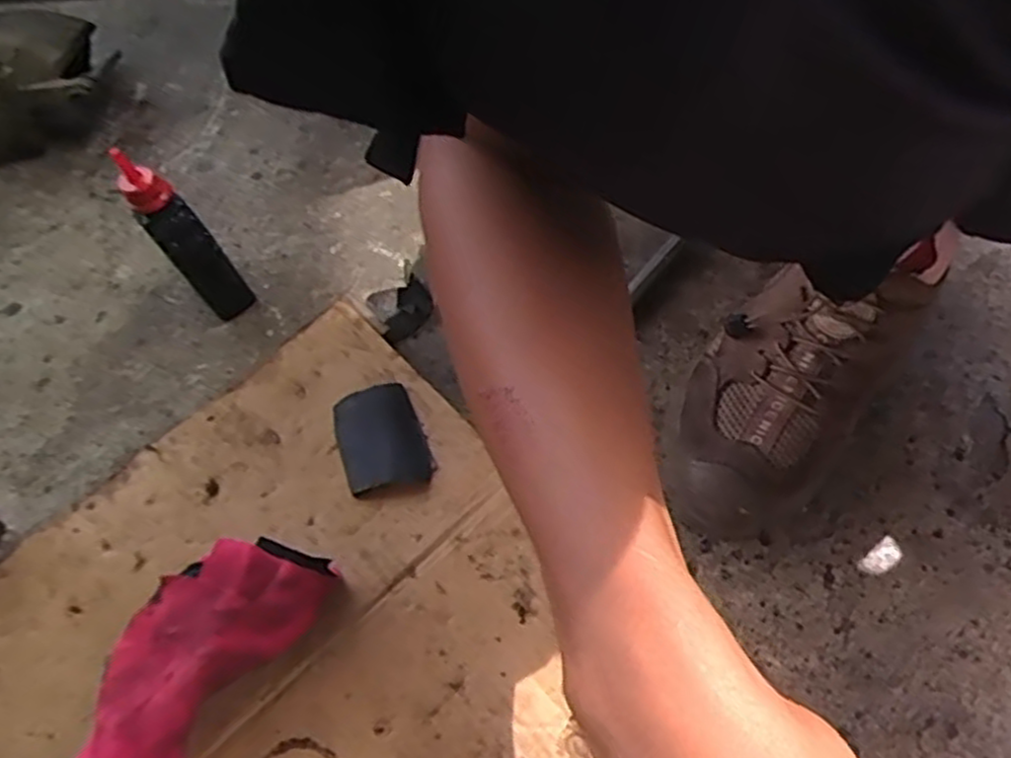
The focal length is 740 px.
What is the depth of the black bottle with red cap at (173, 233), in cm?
49.7
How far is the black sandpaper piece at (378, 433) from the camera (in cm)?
48.6
